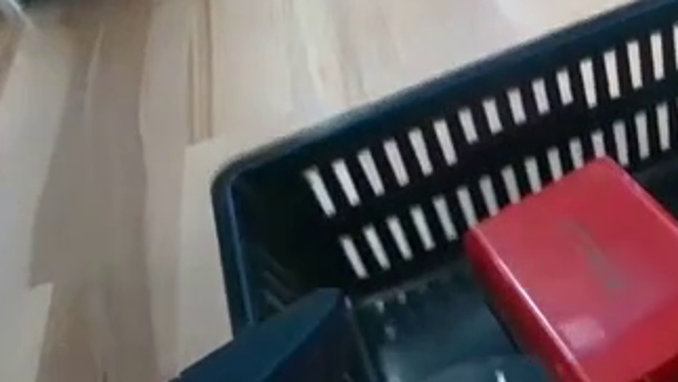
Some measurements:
Find the distance between the spot at (351, 349) and the camera. Measure in metres. Leave out the unit.
Answer: 0.185
What depth does the camera see the spot at (439, 34) at? Measure in metres. Leave out the unit.
Answer: 0.276
How far from the camera would you say the spot at (513, 30) is? Measure in metres. Leave out the unit.
Answer: 0.263
distance from camera to the spot at (114, 231)? Measure in metres. Leave out the unit.
Answer: 0.256
does the spot at (483, 120) exceed 0.3 m in distance from the camera
Answer: No
Is the spot at (563, 368) out past 0.3 m from the camera?
Answer: No
